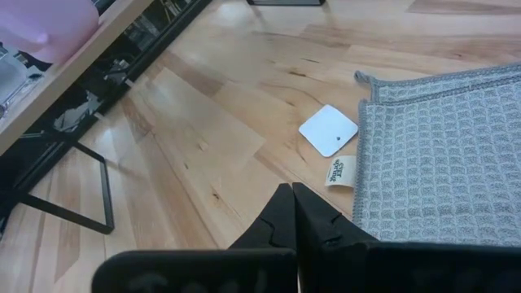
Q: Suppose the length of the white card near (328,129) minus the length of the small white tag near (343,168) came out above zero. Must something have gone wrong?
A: no
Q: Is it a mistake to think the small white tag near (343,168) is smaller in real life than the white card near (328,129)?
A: no
